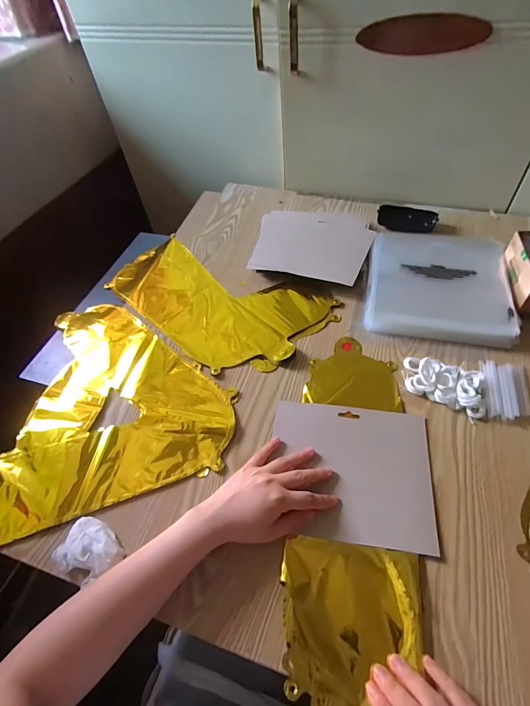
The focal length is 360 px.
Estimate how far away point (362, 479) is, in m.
0.44
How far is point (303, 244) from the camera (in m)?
0.68
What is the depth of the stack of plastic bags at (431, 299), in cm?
60.0
